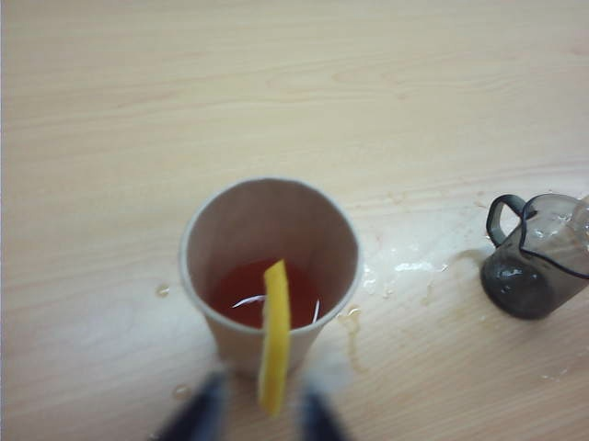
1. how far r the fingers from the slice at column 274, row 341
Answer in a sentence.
The straight-line distance between the gripper tips and the slice at column 274, row 341 is 2.8 centimeters.
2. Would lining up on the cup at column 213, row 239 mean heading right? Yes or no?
No.
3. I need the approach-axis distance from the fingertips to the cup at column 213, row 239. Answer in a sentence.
Along the gripper's pointing direction, the cup at column 213, row 239 lies ahead of the fingertips by 9.5 centimeters.
